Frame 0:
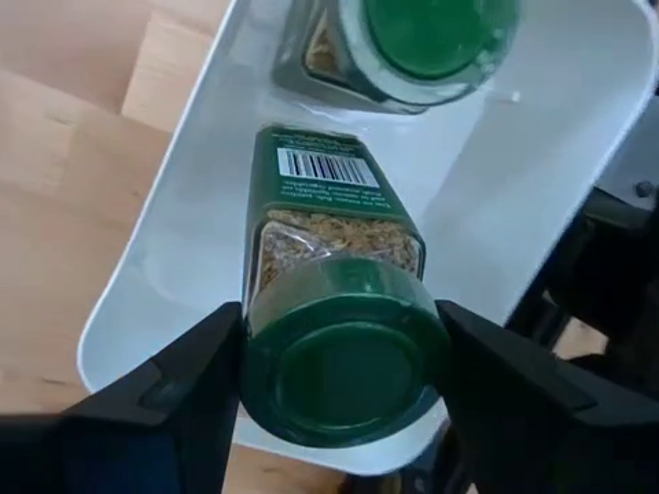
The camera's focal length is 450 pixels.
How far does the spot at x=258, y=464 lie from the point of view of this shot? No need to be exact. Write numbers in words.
eleven inches

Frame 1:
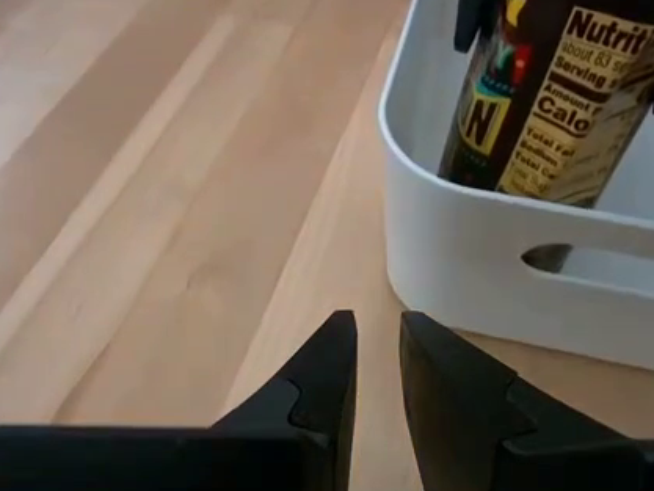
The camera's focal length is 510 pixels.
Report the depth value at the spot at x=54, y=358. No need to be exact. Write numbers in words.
seven inches

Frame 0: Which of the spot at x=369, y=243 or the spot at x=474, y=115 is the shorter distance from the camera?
the spot at x=369, y=243

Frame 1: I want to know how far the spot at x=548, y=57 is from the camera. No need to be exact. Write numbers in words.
four inches

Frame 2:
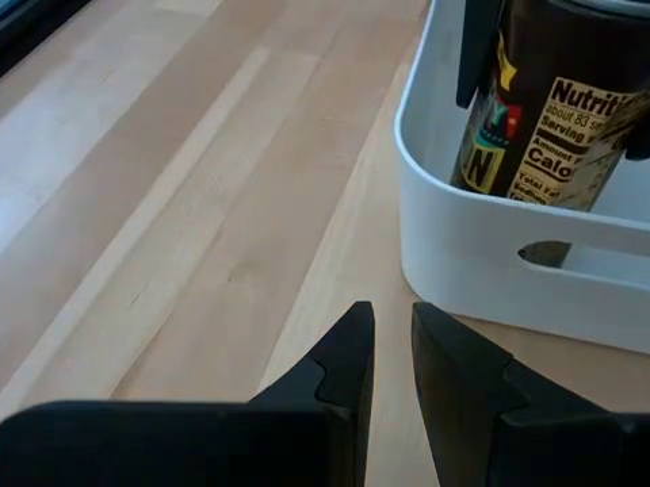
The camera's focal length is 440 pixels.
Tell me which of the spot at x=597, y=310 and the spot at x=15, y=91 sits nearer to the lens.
the spot at x=597, y=310

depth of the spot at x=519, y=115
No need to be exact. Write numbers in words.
four inches

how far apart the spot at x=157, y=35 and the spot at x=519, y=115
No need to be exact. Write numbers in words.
eleven inches

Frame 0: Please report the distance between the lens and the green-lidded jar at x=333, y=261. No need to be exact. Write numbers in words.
four inches

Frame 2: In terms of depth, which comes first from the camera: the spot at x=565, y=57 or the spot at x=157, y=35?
the spot at x=565, y=57

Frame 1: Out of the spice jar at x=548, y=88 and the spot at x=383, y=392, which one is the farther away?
the spot at x=383, y=392

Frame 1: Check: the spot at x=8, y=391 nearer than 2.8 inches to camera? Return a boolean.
false

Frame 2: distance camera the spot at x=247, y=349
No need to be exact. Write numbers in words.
seven inches

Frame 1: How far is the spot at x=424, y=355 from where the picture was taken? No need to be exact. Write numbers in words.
three inches

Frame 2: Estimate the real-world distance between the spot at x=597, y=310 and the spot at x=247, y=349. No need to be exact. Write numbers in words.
five inches

